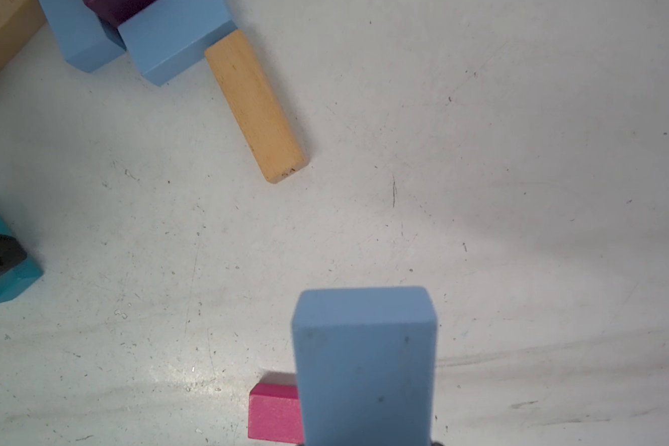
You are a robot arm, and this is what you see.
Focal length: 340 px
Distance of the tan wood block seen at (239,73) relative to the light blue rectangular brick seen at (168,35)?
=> 0.043 meters
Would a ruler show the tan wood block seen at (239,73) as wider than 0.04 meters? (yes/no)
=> No
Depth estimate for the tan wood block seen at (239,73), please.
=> Depth: 0.187 meters.
